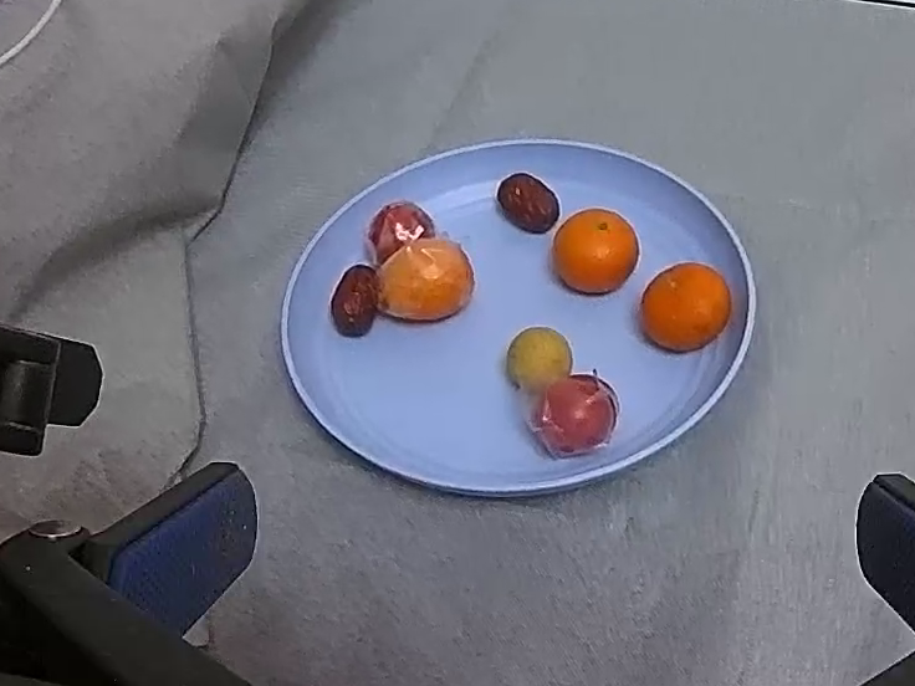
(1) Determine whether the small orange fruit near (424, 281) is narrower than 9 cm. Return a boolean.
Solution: True
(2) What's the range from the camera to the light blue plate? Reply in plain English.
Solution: Looking through the camera, the light blue plate is about 37.4 cm away.
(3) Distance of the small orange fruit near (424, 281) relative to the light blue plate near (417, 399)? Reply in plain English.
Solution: The distance from the light blue plate near (417, 399) to the small orange fruit near (424, 281) is 5.0 cm.
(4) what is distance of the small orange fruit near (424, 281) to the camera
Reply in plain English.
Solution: The small orange fruit near (424, 281) is at a depth of 38.8 cm.
